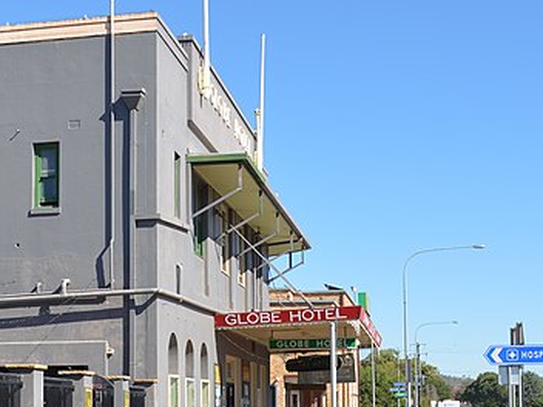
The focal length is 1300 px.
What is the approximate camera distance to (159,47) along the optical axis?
90.3ft

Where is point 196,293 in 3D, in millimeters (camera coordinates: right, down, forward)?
(-1771, 2139, 30807)

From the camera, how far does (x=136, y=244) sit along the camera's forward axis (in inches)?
1063

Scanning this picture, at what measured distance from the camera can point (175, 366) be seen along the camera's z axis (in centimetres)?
2898

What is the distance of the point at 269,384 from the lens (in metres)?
44.8

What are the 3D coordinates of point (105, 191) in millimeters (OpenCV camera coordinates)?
(-3485, -244, 27227)

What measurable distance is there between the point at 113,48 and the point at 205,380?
9.22 m

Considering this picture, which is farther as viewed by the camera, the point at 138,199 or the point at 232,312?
the point at 232,312

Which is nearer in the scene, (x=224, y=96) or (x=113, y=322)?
(x=113, y=322)

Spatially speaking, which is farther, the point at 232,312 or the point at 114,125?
the point at 232,312

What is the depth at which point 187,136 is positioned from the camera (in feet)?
99.1

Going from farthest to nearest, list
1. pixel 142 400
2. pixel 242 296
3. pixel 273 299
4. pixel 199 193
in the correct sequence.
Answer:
pixel 273 299, pixel 242 296, pixel 199 193, pixel 142 400

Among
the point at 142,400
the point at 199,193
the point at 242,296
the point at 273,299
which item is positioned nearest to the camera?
the point at 142,400

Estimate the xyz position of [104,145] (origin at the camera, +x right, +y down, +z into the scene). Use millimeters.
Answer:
(-3524, -1221, 27277)

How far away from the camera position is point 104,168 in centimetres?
2727

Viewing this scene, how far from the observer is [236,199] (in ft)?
112

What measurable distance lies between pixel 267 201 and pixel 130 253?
353 inches

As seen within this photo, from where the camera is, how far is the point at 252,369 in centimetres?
4094

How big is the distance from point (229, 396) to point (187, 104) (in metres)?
9.86

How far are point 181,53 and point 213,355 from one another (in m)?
7.92

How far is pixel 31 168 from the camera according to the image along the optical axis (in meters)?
27.4

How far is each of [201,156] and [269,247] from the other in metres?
14.8

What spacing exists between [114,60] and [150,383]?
6.89 meters
